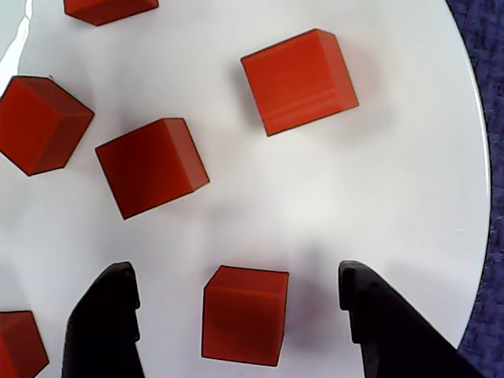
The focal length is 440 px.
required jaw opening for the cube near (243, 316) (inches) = 0.9
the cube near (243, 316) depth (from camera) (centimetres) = 11.4
